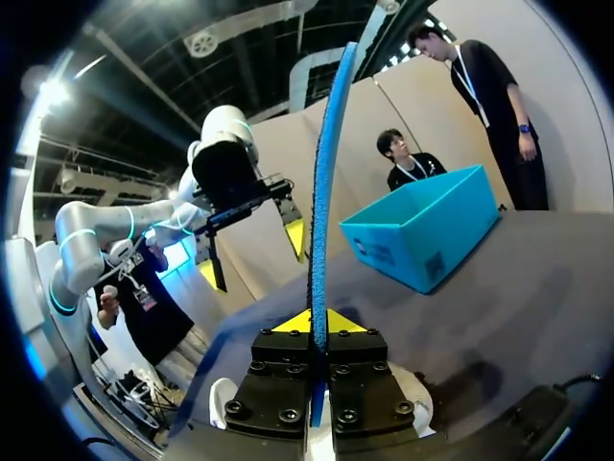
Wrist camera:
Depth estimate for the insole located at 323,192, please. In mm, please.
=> Estimated at 84 mm.
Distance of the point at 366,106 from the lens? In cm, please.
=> 159.7 cm from the camera.
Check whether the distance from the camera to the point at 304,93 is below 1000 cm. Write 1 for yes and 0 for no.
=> 1
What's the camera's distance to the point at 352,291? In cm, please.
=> It's 49.9 cm away.
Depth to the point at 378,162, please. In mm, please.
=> I'd say 1716 mm.
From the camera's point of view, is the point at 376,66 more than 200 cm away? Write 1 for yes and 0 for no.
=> 1
